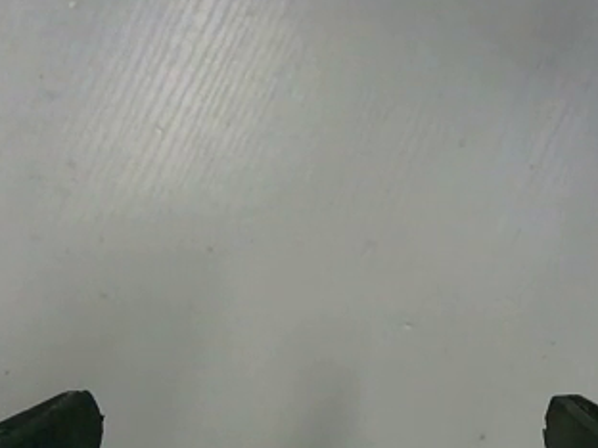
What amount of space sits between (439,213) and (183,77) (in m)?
0.12

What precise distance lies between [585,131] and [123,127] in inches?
7.53

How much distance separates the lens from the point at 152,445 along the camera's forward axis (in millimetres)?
291

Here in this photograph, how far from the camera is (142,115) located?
0.29 metres

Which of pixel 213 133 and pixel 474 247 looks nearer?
pixel 213 133

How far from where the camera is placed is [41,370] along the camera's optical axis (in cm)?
28.3

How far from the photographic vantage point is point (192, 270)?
293mm

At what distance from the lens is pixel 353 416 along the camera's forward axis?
12.03 inches

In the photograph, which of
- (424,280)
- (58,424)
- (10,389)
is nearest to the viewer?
(58,424)

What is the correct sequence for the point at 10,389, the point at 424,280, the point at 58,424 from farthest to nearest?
the point at 424,280 → the point at 10,389 → the point at 58,424

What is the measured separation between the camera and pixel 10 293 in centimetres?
28.1

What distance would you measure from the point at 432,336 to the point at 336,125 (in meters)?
0.10

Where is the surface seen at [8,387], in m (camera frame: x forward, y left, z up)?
(0.281, 0.108, -0.061)

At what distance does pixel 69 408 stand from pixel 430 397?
20.5 centimetres

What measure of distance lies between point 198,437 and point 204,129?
12.0 centimetres

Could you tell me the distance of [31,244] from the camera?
28.3cm

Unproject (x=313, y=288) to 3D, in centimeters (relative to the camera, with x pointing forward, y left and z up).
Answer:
(30.2, -0.6, -2.6)

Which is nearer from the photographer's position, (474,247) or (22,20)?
(22,20)

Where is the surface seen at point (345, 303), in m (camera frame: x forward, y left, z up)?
(0.305, -0.019, -0.033)

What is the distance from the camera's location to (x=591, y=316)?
325mm

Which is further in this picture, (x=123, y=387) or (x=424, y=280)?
(x=424, y=280)

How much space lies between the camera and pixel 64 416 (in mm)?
132

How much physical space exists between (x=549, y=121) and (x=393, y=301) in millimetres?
102
